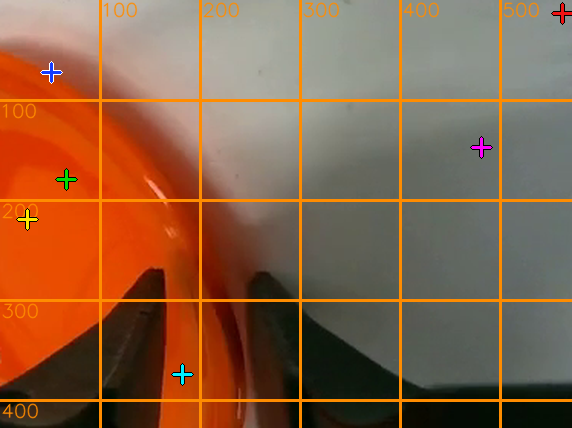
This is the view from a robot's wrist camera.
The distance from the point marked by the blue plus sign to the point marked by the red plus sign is 0.12 meters.
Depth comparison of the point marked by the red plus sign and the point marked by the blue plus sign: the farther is the point marked by the blue plus sign.
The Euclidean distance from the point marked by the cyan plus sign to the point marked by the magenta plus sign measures 0.10 meters.
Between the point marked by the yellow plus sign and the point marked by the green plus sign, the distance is 0.03 meters.
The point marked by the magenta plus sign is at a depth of 0.11 meters.
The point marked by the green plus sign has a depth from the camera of 0.15 meters.
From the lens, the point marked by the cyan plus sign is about 0.16 meters away.
